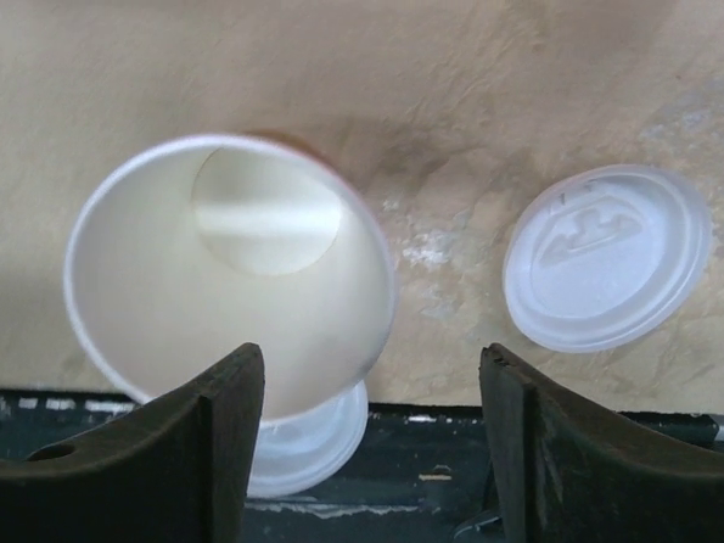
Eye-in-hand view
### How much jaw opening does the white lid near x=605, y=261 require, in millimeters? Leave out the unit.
92

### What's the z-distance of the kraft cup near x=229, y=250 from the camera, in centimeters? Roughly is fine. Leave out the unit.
23

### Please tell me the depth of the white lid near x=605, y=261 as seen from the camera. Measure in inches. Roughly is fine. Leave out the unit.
10

